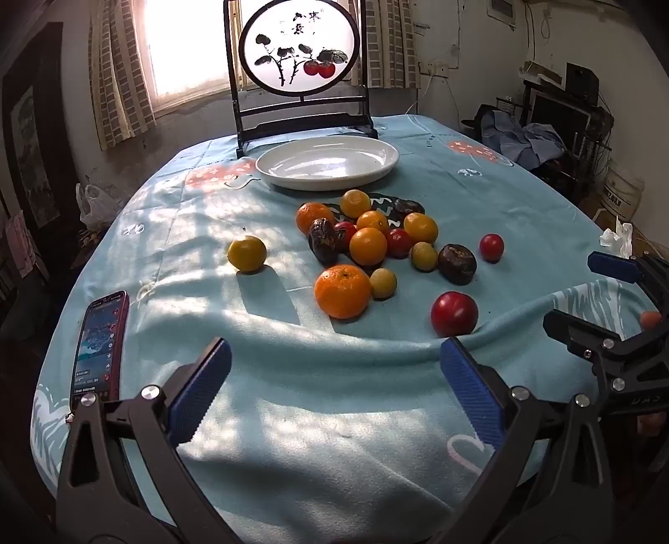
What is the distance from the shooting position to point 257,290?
24.3 cm

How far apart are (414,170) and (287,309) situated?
367mm

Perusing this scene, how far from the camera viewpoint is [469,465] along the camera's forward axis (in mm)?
103

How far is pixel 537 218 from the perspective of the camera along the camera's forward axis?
0.306 meters

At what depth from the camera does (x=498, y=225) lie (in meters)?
0.304

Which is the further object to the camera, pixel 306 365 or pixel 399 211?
pixel 399 211

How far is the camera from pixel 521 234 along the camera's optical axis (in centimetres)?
28.5

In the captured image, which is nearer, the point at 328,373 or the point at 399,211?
the point at 328,373

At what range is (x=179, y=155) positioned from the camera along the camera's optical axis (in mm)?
650

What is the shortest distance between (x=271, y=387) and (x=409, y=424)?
100 millimetres

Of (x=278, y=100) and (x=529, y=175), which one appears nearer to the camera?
(x=529, y=175)

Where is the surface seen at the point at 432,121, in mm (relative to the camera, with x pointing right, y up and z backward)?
(321, 474, -709)

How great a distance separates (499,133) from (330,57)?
0.976m

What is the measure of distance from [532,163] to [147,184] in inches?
54.11

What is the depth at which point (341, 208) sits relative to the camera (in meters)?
0.324

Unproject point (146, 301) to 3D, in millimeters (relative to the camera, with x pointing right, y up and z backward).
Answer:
(-215, -41, -234)

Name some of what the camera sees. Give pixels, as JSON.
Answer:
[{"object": "phone", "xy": [100, 347]}]

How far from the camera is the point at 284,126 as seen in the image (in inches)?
23.56
